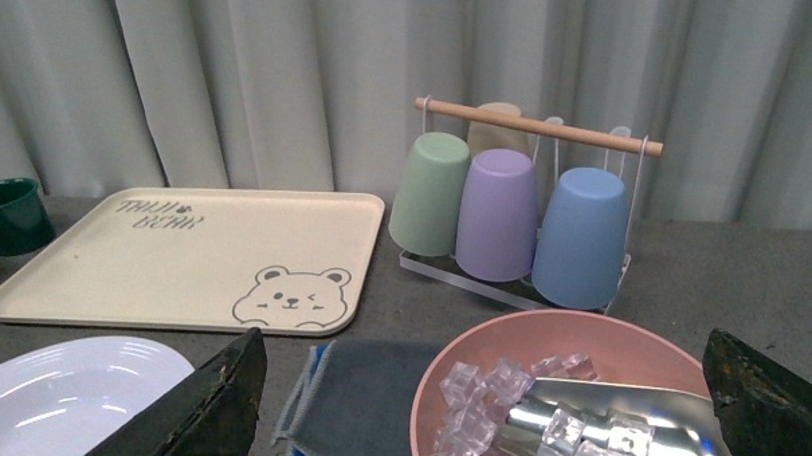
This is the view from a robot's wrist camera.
L/R offset to the metal scoop at (x=644, y=431) from the tips? -> Right by 11.7 centimeters.
How far in the gripper's pointing direction does the metal scoop at (x=644, y=431) lie beyond the fingertips? -> 13.2 centimeters.
